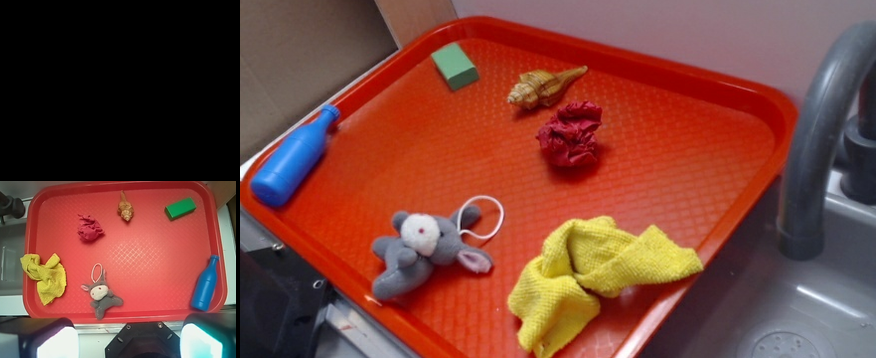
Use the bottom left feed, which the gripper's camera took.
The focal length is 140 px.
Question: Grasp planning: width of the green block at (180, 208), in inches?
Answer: about 1.3 in

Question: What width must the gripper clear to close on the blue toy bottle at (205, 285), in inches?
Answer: about 1.3 in

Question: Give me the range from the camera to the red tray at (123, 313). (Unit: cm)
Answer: about 27.9 cm

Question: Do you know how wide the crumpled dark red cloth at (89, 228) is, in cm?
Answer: about 4.8 cm

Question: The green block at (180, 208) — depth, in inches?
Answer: about 11.5 in

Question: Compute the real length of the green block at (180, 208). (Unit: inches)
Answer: about 2.6 in

